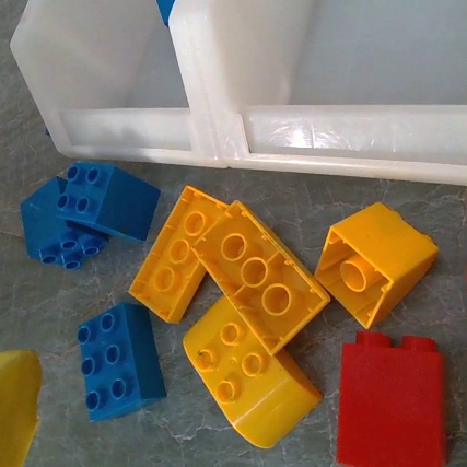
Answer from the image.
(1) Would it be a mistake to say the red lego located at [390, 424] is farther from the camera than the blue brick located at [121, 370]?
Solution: Yes.
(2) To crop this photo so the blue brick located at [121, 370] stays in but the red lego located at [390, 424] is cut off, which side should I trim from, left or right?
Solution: Right.
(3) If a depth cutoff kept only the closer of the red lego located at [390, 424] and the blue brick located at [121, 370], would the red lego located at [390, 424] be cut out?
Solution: No.
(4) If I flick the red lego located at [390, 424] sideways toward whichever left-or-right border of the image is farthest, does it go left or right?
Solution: Left.
